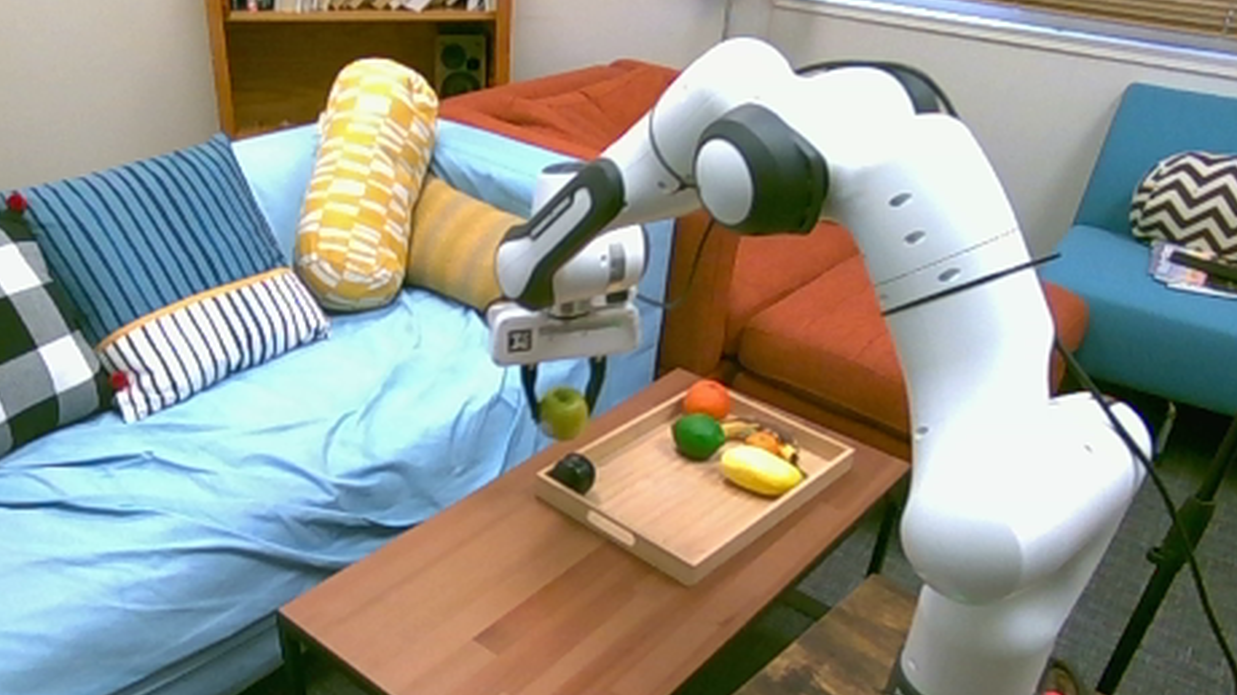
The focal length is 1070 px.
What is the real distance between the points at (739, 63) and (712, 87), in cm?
2.9
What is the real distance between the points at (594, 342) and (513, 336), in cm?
10.8
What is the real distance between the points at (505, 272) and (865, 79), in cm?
45.4
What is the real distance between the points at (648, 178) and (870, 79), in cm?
23.0
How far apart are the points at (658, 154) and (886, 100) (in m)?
0.223
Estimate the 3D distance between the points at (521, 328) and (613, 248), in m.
0.200
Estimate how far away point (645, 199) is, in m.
1.037
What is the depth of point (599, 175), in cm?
104.8
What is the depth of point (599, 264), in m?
1.200
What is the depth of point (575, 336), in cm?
138.4
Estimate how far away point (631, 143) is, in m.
1.034
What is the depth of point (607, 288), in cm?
122.9
